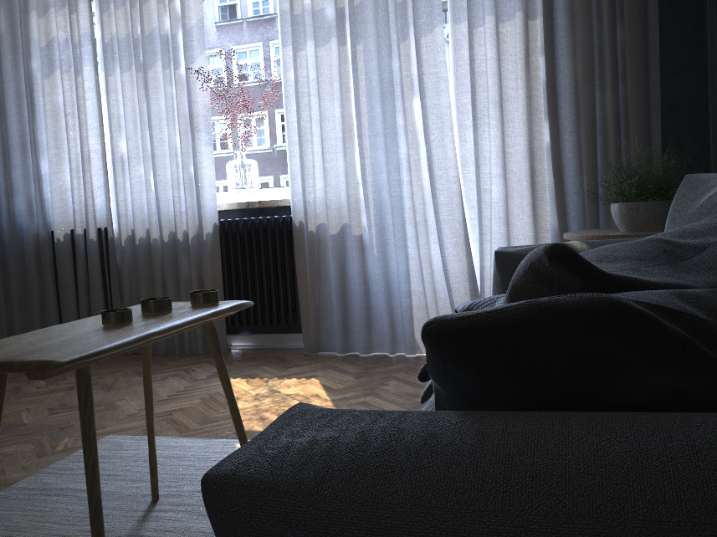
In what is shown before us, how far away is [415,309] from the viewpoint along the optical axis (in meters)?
3.75

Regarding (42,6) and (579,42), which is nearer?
(579,42)

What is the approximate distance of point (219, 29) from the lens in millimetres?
4361

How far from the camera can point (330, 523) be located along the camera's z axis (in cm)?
47

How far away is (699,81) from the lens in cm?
349

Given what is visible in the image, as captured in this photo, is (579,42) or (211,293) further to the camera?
(579,42)

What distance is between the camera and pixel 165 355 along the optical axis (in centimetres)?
419

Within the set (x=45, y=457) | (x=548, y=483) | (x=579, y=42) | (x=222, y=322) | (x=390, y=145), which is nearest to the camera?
(x=548, y=483)

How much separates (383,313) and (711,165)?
171cm

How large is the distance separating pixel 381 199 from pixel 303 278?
23.7 inches

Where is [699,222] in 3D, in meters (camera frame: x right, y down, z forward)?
(0.49, -0.07, 1.08)

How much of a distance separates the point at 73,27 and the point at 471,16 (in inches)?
88.5

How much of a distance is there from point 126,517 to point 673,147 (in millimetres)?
2928

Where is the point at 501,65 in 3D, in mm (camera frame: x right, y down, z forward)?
(678, -963, 3526)

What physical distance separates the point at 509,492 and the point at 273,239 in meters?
3.62

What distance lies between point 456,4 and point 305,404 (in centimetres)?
327

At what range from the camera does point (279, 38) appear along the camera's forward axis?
4262 mm

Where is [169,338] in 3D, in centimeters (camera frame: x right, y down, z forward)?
(-108, 40, 421)

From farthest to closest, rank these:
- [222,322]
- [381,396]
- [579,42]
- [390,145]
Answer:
[222,322]
[390,145]
[579,42]
[381,396]

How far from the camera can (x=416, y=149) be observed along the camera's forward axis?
12.0 feet

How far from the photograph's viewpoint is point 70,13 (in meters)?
4.16

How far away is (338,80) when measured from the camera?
149 inches

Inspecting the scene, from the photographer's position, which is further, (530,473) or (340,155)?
(340,155)
